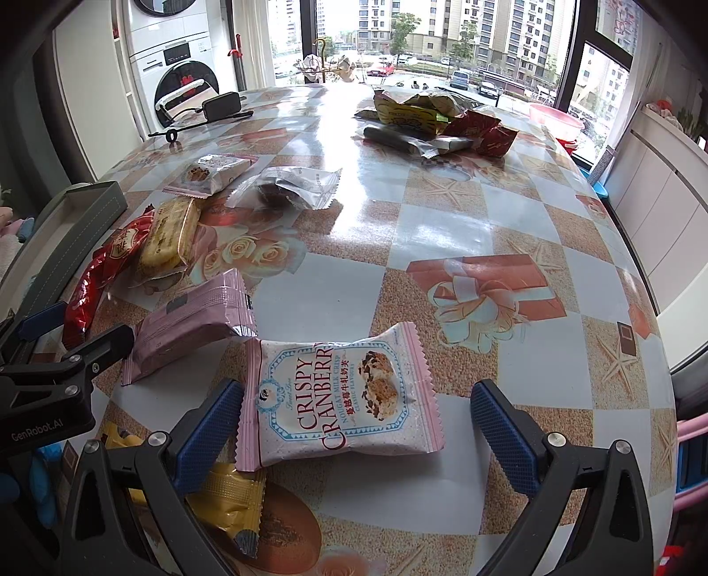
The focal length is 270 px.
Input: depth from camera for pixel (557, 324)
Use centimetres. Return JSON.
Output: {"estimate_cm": 13.0}
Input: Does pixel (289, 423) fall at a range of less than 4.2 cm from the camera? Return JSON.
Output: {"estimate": false}
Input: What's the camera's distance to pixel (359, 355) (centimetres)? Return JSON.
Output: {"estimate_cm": 10.4}
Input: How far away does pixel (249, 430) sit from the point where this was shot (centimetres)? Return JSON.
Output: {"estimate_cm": 9.0}
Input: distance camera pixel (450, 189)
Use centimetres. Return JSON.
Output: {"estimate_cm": 20.0}
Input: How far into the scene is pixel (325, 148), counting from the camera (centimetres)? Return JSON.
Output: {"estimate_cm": 24.2}
